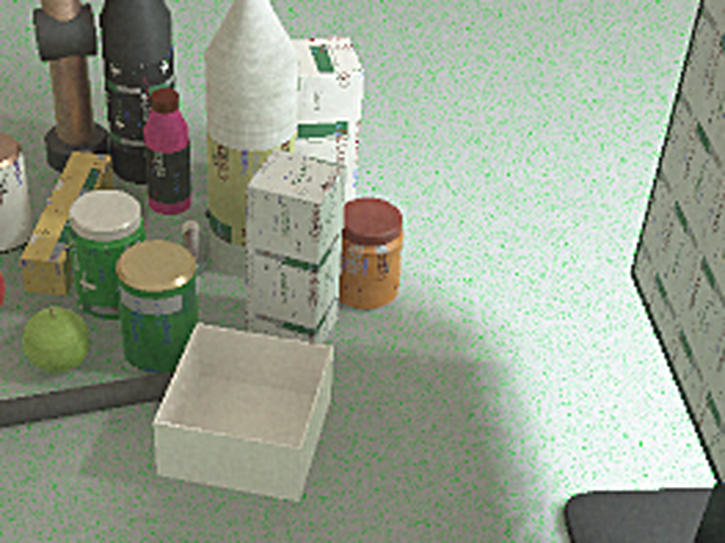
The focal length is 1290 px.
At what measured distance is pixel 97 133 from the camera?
148.5 cm

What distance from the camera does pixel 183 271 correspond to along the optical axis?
1176mm

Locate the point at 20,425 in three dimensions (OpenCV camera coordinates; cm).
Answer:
(-31.3, 14.0, 116.2)

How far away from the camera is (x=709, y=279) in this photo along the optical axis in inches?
39.36

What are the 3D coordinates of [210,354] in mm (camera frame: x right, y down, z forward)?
(-142, 77, 1205)

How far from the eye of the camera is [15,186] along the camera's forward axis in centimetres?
132.0

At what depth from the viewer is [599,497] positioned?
3.682 ft

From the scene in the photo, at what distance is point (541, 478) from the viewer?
115.0cm

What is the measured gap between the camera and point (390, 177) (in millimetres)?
1510

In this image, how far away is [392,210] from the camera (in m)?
1.29

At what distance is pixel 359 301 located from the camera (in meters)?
1.31
